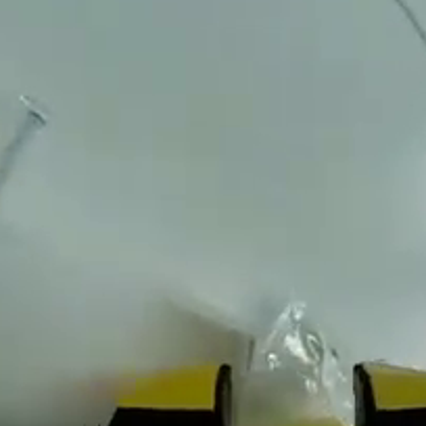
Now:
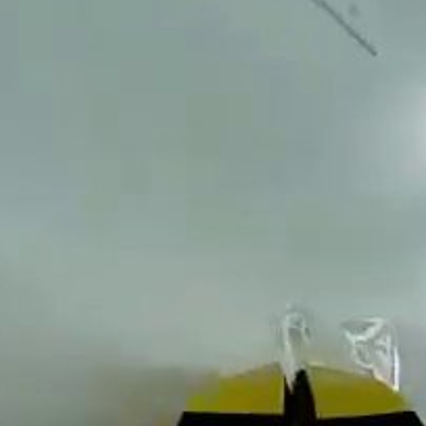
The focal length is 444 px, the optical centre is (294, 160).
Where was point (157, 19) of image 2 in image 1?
[274, 6]
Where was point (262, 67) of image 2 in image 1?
[360, 82]
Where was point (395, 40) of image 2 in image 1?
out of view
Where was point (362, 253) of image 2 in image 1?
[412, 290]
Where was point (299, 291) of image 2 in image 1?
[352, 316]
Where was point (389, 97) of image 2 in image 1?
out of view
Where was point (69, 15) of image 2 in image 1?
out of view
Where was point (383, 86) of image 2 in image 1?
out of view
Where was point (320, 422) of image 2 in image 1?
on the gripper
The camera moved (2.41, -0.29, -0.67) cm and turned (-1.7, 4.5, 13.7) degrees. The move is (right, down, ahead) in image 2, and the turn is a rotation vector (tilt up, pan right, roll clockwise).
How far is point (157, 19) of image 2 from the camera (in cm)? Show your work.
Match in image 1: (274, 6)
Lens distortion: too large to triangulate
Depth ~ 19.9 cm
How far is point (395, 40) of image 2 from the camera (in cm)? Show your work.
Match in image 1: out of view, so can't triangulate
Depth ~ 47.6 cm
